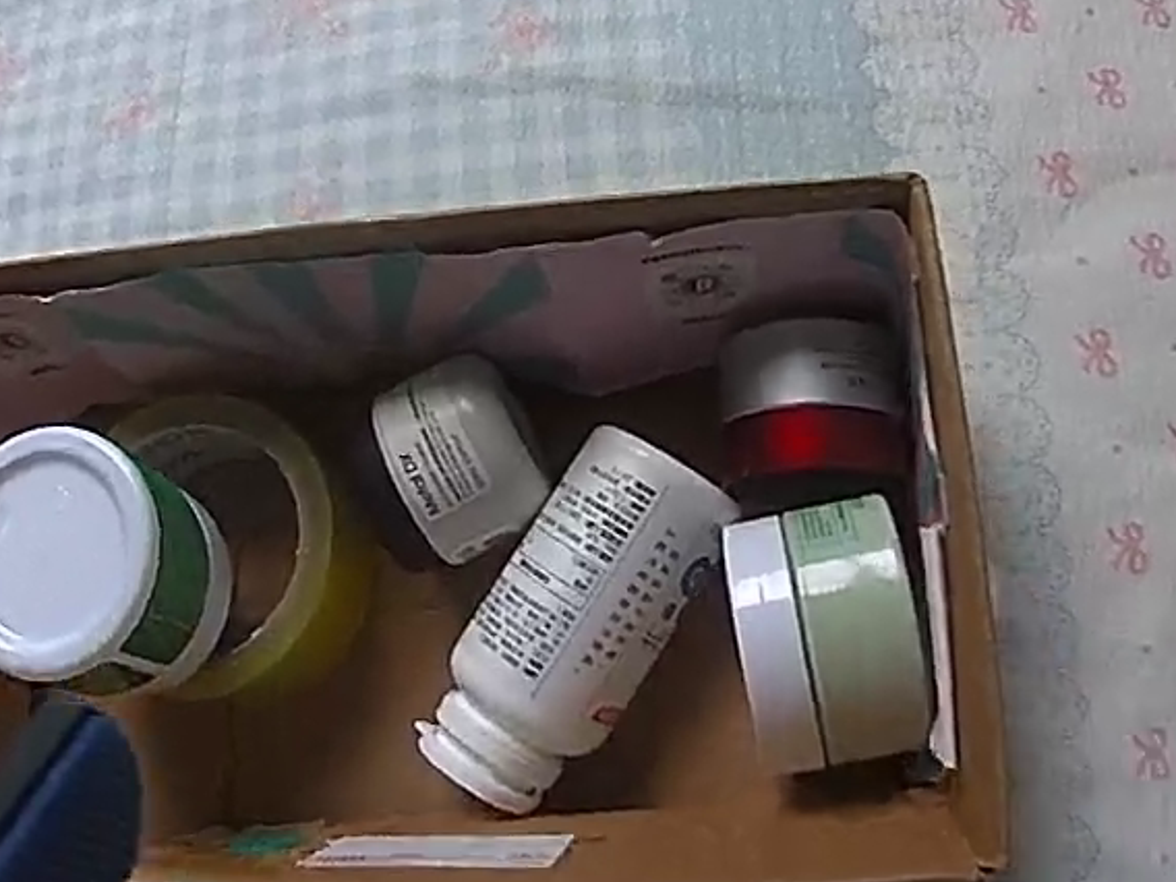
Q1. State which way the silver lid at [812, 406] must move sideways for it to be horizontally centred in the photo.
A1. left

Q2. Is the 2.5 cm finger gap wide enough to fit the silver-white lid at [452, 468]? True or false?
A2. false

Q3. Can you confirm whether the white pill bottle is wider than 10 cm? True or false?
A3. false

Q4. Which way must the silver lid at [812, 406] move to reach the silver-white lid at [452, 468], left or right?
A4. left

Q5. From the viewpoint of the camera, is the white pill bottle to the right or left of the white lid at [48, 555]?
A5. right

Q6. In the picture, is the white lid at [48, 555] further left or further right than the open cardboard box at [435, 860]?
A6. left

